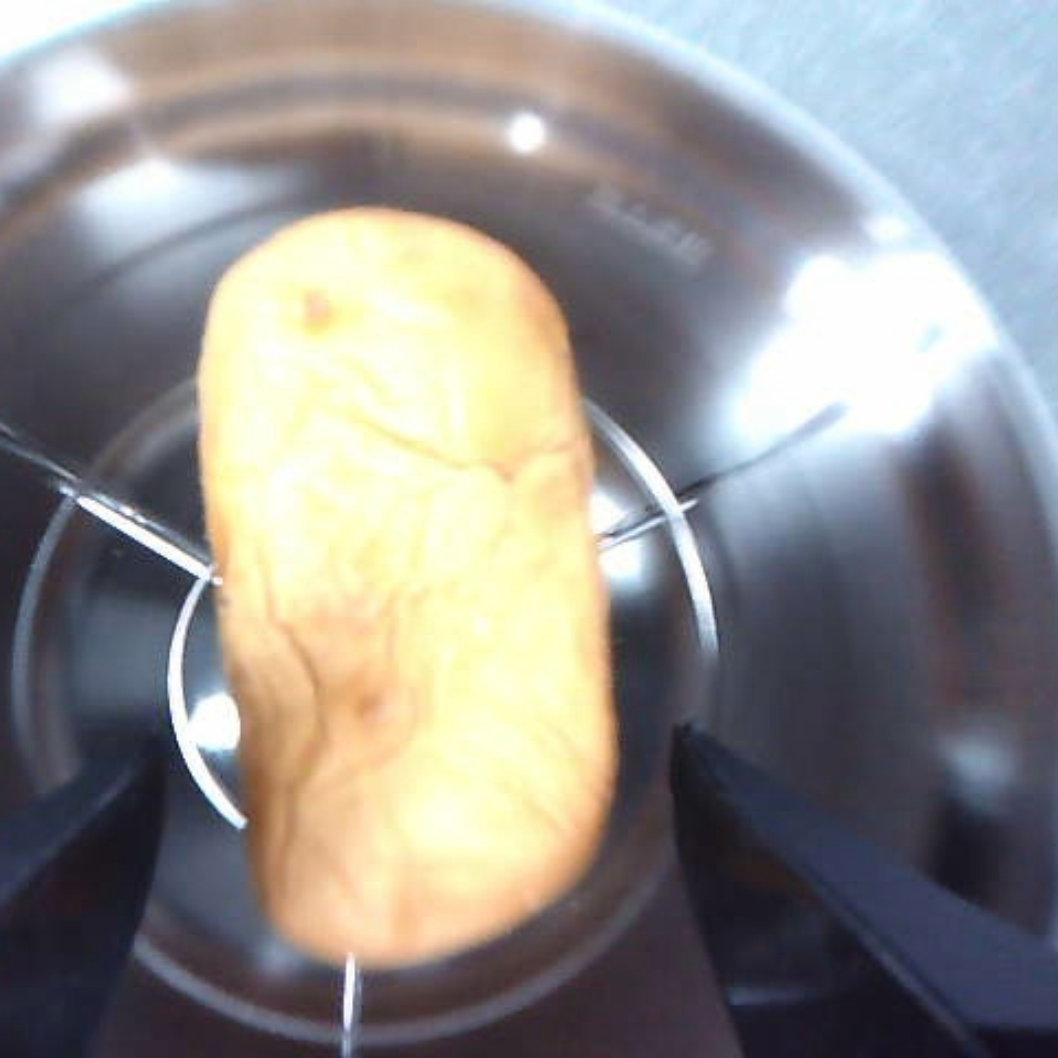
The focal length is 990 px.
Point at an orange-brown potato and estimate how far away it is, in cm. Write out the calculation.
Pixel: (404, 583)
Endpoints: (368, 210), (451, 950)
Span in pixels = √((451 - 368)² + (950 - 210)²) = 745 px
Physical span ≈ 8.5 cm
Distance from the camera = focal length × physical span / span in pixels = 990 × 8.5 / 745 = 11.3 cm
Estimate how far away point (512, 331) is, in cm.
11.5
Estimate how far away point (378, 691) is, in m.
0.107
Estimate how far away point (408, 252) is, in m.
0.116
